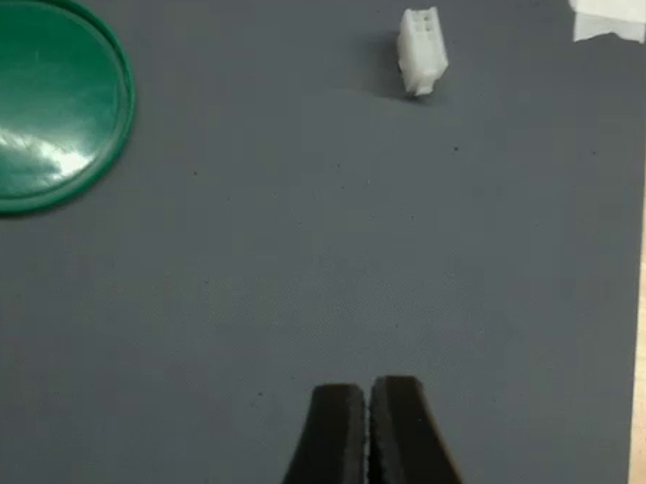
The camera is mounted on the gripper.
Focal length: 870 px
Q: How far away from the viewer does the point at (277,477) sit, in millimeters?
A: 301 millimetres.
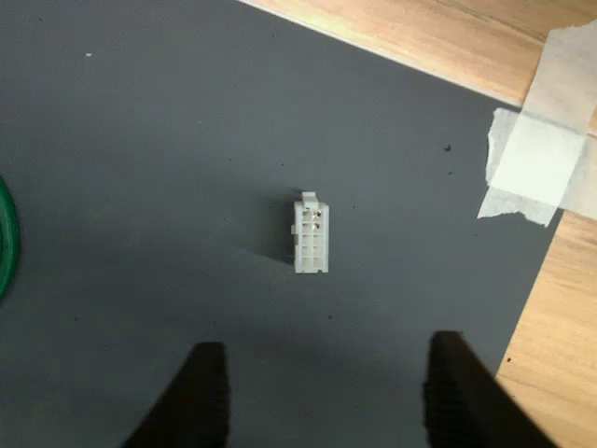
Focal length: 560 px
Q: How far away from the viewer does the point at (471,306) sit, in millimeters?
A: 241 millimetres.
